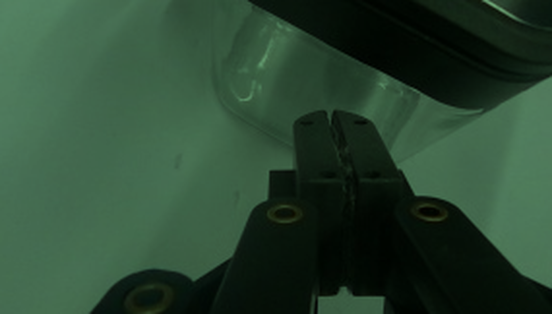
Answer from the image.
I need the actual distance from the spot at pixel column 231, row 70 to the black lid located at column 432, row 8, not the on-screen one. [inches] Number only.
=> 3.7
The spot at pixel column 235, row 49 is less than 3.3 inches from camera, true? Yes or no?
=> no
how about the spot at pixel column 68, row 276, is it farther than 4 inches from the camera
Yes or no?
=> yes
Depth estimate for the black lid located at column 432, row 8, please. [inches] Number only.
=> 2.5
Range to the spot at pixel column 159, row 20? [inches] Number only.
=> 6.0
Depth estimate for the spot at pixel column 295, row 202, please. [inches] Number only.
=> 3.0
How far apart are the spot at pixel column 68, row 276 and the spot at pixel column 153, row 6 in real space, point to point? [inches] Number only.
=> 3.7
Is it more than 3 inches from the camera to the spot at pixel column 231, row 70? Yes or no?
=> yes
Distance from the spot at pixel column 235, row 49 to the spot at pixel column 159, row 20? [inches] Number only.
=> 1.1
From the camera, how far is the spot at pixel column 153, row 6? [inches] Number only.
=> 6.0
